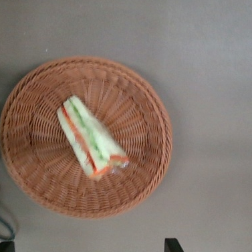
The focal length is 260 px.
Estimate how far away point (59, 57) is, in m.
0.45
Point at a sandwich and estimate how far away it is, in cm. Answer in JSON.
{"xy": [90, 137], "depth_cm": 40.3}
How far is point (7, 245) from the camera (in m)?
0.14
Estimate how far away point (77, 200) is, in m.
0.51
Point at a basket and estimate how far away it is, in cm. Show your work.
Location: (31, 165)
Endpoints: (85, 57), (85, 217)
Size in pixels = 217 − 57 = 160 px
True size ≈ 29.1 cm
Depth = focal length × true size ÷ size in pixels = 260 × 29.1 ÷ 160 = 47.3 cm
